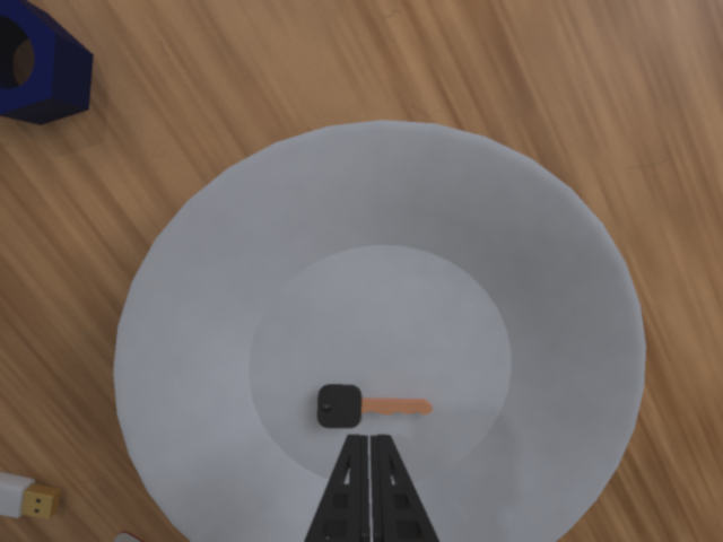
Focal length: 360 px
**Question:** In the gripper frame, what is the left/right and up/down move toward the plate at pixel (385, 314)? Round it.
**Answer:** 1 cm to the right and 3 cm up.

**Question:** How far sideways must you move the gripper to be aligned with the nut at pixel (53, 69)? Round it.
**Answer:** 10 cm to the left, more or less.

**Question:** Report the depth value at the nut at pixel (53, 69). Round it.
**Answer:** 11 cm from the camera.

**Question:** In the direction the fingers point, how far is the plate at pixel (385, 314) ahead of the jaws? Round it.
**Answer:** Looks like 3 cm.

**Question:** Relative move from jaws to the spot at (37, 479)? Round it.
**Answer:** Estimate: 14 cm to the left, 4 cm down and 3 cm forward.

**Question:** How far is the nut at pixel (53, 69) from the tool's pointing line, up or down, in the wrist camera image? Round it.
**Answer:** 12 cm up in the wrist view.

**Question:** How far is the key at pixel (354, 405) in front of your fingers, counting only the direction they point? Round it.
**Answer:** Approximately 3 cm.

